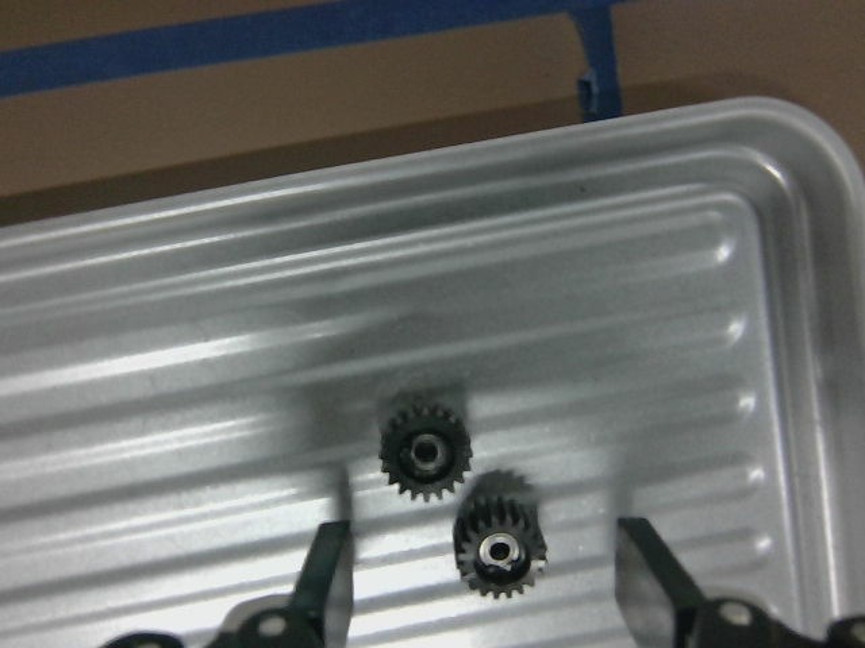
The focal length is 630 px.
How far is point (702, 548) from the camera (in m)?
0.159
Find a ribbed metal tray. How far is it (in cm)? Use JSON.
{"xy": [631, 289], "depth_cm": 15.1}
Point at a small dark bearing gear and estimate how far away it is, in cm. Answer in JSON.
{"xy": [425, 452], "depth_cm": 14.3}
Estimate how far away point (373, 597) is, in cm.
15.6
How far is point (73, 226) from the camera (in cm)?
13.6
